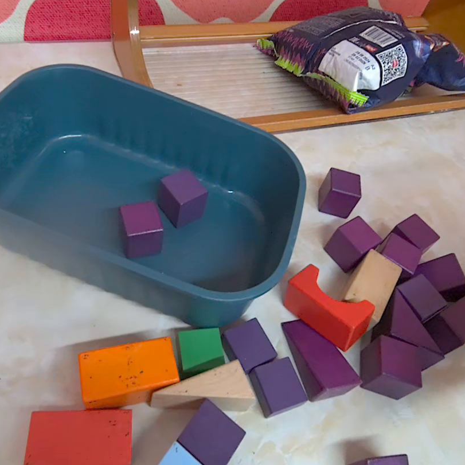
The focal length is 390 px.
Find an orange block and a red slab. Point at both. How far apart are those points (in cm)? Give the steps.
Orange block: at (125, 371), depth ≈ 23.6 cm
Red slab: at (75, 440), depth ≈ 22.5 cm
Difference in the image plane ≈ 4.4 cm
Depth difference = 23.6 − 22.5 = 1.1 cm
Distance = √(difference in the image plane² + depth difference²) = √(4.4² + 1.1²) = 4.5 cm
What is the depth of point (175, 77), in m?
0.448
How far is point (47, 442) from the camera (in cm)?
22.1
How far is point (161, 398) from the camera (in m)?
0.241
